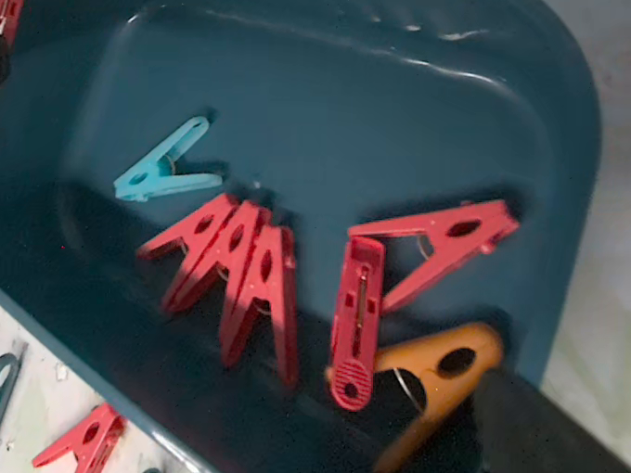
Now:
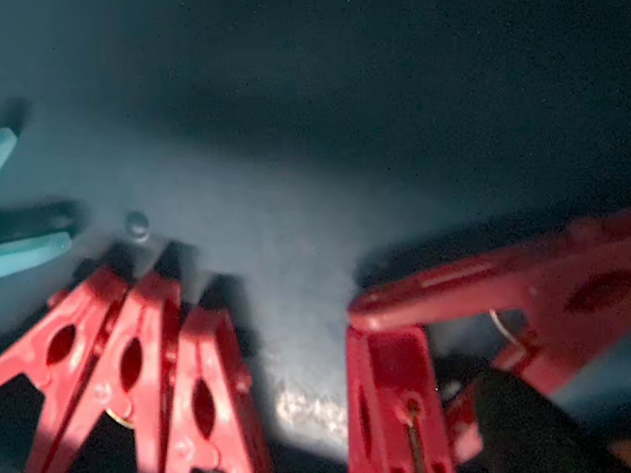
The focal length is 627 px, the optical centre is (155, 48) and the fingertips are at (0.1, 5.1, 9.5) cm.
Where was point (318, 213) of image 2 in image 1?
[346, 185]
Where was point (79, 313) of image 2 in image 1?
[215, 210]
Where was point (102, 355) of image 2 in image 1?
[221, 234]
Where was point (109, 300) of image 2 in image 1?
[232, 206]
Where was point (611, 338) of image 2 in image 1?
[466, 251]
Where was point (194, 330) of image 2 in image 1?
[270, 227]
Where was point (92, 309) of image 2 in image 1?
[222, 209]
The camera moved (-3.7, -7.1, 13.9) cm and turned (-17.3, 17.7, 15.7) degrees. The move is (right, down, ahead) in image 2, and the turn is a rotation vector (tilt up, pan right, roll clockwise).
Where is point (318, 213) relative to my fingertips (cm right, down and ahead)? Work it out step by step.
In image 1: (346, 185)
Lens distortion: small
Without the rotation = (346, 185) rotated by (17.3, -17.7, -15.7) degrees = (149, -35)
Parallax in y = -35 − 213 = -248 px
Pixels from centre = -35 − 48 = -83 px
Depth = (focal length × move down − pixels from centre × move ahead) ÷ parallax = (627 × (-7.1) − (-83) × 13.9) ÷ (-248) = (-4451.7 − (-1153.7)) ÷ (-248) = -3298 ÷ (-248) = 13.3 cm
Right of the camera ≈ 3.5 cm
Down from the camera ≈ 3.3 cm
From the fingertips = (right, down, depth) − fingertips = (3.5, 3.3, 13.3) − (0.1, 5.1, 9.5) = (3.4, -1.8, 3.8) cm
Between the fingers? no
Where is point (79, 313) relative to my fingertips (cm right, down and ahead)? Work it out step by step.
In image 1: (215, 210)
Lens distortion: small
Without the rotation = (215, 210) rotated by (17.3, -17.7, -15.7) degrees = (37, 24)
Parallax in y = 24 − 313 = -289 px
Pixels from centre = 24 − 48 = -24 px
Depth = (focal length × move down − pixels from centre × move ahead) ÷ parallax = (627 × (-7.1) − (-24) × 13.9) ÷ (-289) = (-4451.7 − (-333.6)) ÷ (-289) = -4118.1 ÷ (-289) = 14.2 cm
Right of the camera ≈ -1.7 cm
Down from the camera ≈ 5.6 cm
From the fingertips = (right, down, depth) − fingertips = (-1.7, 5.6, 14.2) − (0.1, 5.1, 9.5) = (-1.8, 0.5, 4.7) cm
Between the fingers? no
